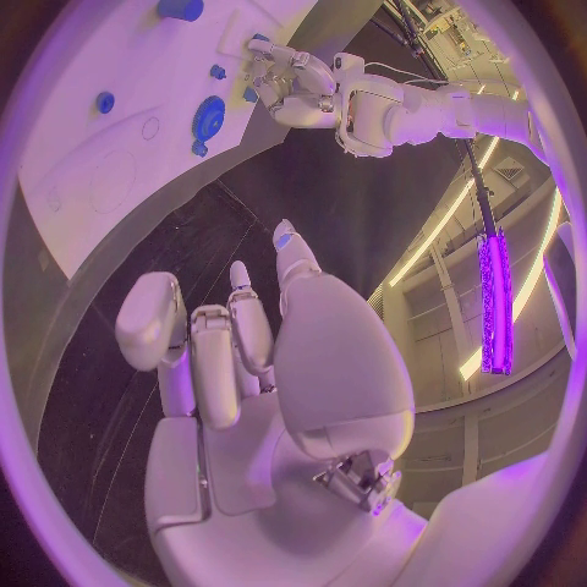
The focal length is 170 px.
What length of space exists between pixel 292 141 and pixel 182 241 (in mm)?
680

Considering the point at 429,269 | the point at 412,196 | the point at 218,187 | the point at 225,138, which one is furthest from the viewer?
the point at 429,269

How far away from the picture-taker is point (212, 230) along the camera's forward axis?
0.731 meters

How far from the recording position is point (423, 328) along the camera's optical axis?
7.207 feet

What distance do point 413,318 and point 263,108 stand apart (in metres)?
3.065

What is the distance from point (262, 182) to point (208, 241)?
15.18 inches

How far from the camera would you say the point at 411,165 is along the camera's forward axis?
0.775 meters

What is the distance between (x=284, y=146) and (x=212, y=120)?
2.338 ft

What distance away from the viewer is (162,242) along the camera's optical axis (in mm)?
591

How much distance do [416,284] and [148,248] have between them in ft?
10.910

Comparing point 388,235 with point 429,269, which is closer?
point 388,235

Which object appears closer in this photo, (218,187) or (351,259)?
(218,187)

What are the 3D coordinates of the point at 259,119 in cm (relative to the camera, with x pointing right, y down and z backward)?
(-7.0, -34.9, -32.3)

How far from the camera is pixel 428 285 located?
2.245 m

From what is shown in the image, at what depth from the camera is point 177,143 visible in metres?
0.163

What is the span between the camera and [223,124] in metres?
0.224

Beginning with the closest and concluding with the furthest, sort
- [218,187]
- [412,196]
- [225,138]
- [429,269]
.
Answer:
[225,138] < [218,187] < [412,196] < [429,269]

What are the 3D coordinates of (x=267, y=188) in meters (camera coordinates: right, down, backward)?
(-0.114, -0.464, -0.845)

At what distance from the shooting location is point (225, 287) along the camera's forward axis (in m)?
0.772

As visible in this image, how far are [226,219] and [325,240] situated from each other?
628 mm

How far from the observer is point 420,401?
69.32 inches

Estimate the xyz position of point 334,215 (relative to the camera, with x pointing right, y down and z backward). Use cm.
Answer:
(29.4, -39.0, -97.4)

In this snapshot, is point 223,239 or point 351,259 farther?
point 351,259
